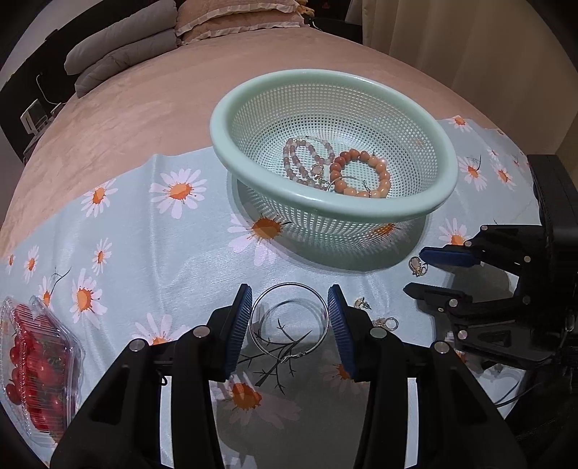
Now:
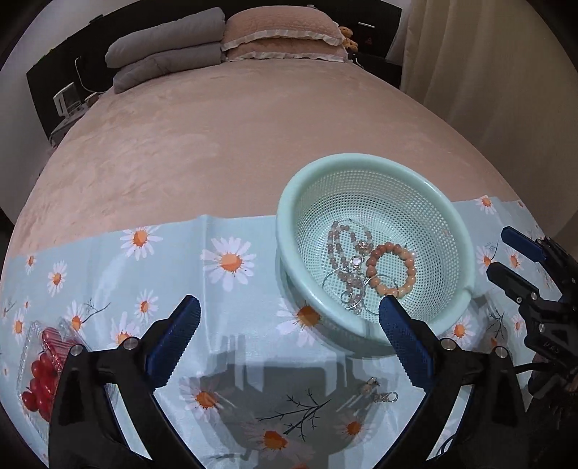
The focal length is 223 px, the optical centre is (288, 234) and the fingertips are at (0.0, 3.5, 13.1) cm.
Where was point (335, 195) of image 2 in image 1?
[288, 118]
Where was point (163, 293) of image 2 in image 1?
[117, 238]
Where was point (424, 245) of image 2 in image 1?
[397, 157]
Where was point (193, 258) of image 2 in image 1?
[143, 195]
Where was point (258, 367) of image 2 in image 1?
[211, 296]
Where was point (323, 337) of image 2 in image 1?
[287, 251]
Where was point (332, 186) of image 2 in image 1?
[280, 104]
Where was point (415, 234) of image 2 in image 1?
[386, 146]
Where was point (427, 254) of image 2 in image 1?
[401, 165]
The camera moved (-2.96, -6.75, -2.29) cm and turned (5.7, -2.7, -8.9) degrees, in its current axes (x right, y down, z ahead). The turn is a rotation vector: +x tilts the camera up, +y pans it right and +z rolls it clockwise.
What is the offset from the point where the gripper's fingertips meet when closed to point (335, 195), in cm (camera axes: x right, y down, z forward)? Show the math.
Match in image 1: (288, 118)
Lens distortion: too large to triangulate
Depth: about 26.6 cm
Right of the camera: about 5.8 cm
Down from the camera: about -4.8 cm
Offset = (right, down, depth) - fingertips = (5.8, -4.8, 26.6) - (0.0, 3.5, 13.1) = (5.8, -8.3, 13.5) cm
Would closing now pinch that exact spot? no
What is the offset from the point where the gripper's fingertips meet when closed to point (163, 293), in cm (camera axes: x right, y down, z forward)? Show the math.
Match in image 1: (117, 238)
Lens distortion: too large to triangulate
Depth: about 20.3 cm
Right of the camera: about -13.1 cm
Down from the camera: about 6.2 cm
Offset = (right, down, depth) - fingertips = (-13.1, 6.2, 20.3) - (0.0, 3.5, 13.1) = (-13.1, 2.7, 7.2) cm
Would closing now pinch that exact spot? no
